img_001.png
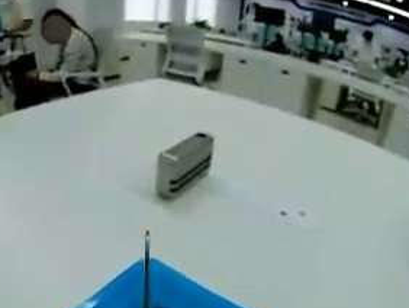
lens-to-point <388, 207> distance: 52 cm
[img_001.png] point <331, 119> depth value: 413 cm
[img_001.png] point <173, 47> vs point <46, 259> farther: Point <173, 47>
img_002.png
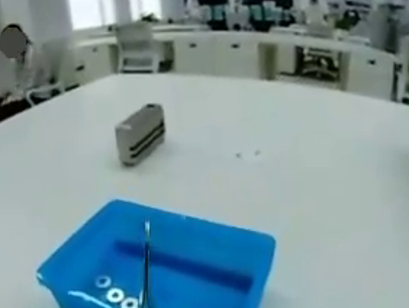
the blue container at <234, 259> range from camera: 27 cm
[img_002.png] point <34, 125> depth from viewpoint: 69 cm
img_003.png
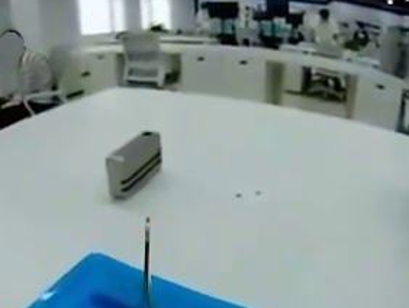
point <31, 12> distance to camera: 328 cm
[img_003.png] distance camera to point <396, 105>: 211 cm
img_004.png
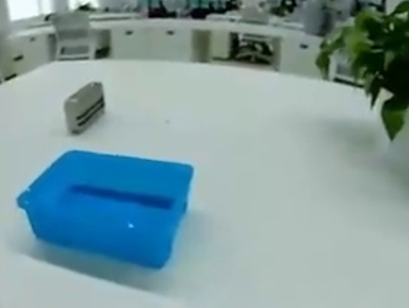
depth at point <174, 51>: 269 cm
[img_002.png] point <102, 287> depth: 26 cm
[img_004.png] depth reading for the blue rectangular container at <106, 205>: 36 cm
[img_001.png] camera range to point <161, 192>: 43 cm
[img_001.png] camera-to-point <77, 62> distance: 209 cm
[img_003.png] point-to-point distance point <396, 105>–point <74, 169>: 244 cm
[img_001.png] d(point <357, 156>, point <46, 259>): 73 cm
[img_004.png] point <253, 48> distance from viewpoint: 510 cm
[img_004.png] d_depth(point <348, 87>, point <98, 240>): 71 cm
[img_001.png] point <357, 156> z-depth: 73 cm
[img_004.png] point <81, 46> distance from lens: 281 cm
